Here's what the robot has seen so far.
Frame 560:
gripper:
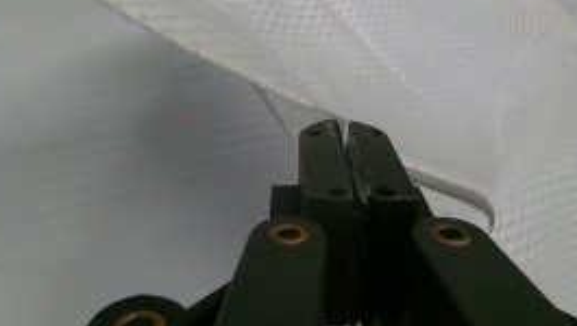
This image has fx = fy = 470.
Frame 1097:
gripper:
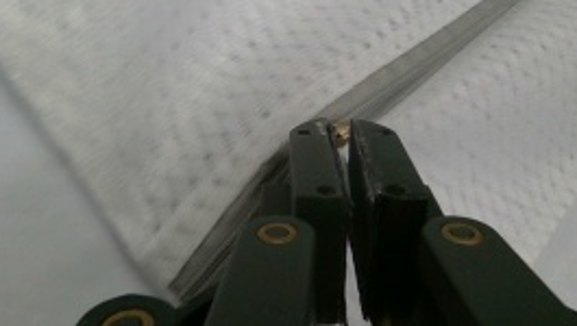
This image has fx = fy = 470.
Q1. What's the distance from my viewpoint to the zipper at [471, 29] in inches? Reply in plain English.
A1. The camera is separated from the zipper at [471, 29] by 6.9 inches.

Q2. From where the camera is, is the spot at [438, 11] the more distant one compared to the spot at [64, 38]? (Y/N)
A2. Y

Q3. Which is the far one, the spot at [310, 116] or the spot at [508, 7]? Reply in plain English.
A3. Of the two, the spot at [310, 116] and the spot at [508, 7], the farther is the spot at [508, 7].

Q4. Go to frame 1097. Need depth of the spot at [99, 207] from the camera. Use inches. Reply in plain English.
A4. Along the camera's viewing axis, the spot at [99, 207] is 3.9 inches out.

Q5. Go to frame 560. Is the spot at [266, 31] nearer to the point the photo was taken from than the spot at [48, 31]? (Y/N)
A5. N

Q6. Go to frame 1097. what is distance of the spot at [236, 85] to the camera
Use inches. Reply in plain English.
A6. The depth of the spot at [236, 85] is 4.8 inches.

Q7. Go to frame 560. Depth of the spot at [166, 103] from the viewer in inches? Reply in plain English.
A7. Seen from the camera, the spot at [166, 103] lies at a depth of 7.8 inches.

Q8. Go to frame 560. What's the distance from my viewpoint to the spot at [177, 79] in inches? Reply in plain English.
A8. The camera sees the spot at [177, 79] at a depth of 8.0 inches.

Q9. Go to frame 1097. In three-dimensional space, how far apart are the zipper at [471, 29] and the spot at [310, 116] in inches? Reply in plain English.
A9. The actual distance between the zipper at [471, 29] and the spot at [310, 116] is close to 3.4 inches.

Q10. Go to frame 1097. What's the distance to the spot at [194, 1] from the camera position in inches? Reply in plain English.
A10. The spot at [194, 1] lies at roughly 4.7 inches from the camera.

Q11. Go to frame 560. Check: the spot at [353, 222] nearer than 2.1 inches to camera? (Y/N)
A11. N

